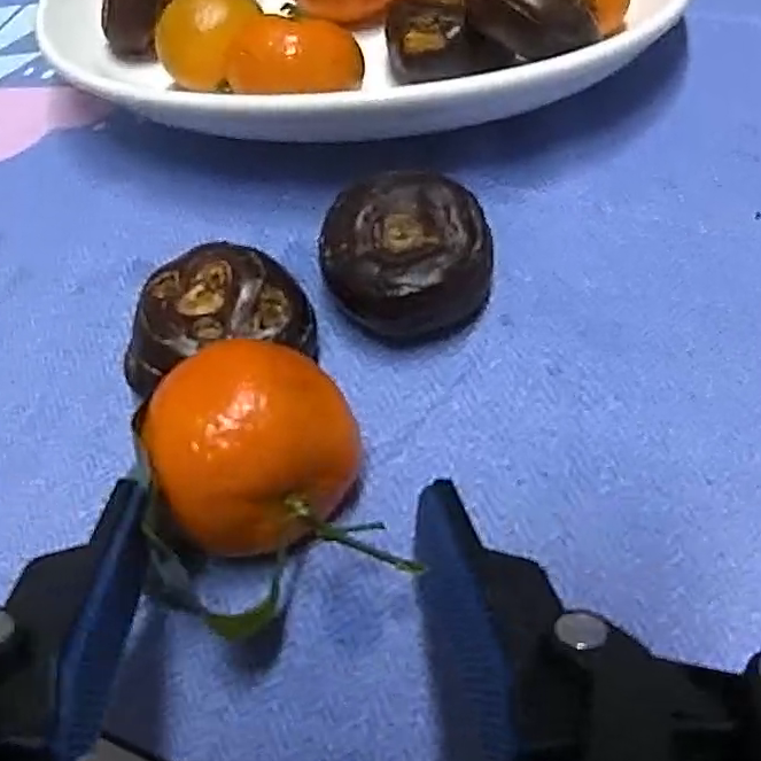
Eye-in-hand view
is the dimpled leafy tangerine left or right of the plate at pixel (661, 12) in this picture? Left.
Would the dimpled leafy tangerine turn out too wide for fingers spreading to 8 cm? Reply YES or NO. NO.
On the screen, to get to the plate at pixel (661, 12), which vertical direction does the dimpled leafy tangerine need to take? Up.
